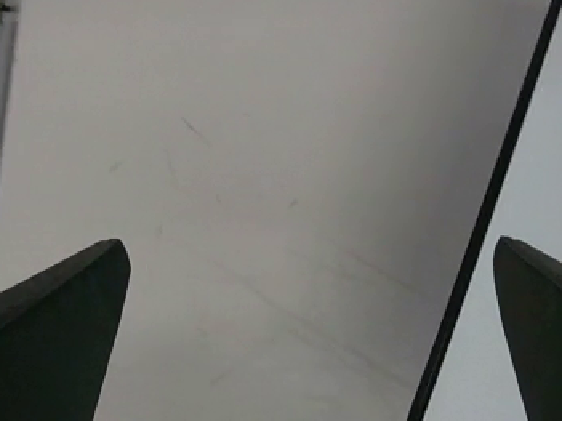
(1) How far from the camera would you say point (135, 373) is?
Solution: That's 50.3 centimeters.
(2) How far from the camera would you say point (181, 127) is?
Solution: That's 56.7 centimeters.
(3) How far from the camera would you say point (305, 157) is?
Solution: That's 54.9 centimeters.
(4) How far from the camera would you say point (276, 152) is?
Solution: That's 55.2 centimeters.
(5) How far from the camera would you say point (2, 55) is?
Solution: That's 61.7 centimeters.
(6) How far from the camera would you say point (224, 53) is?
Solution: That's 58.8 centimeters.
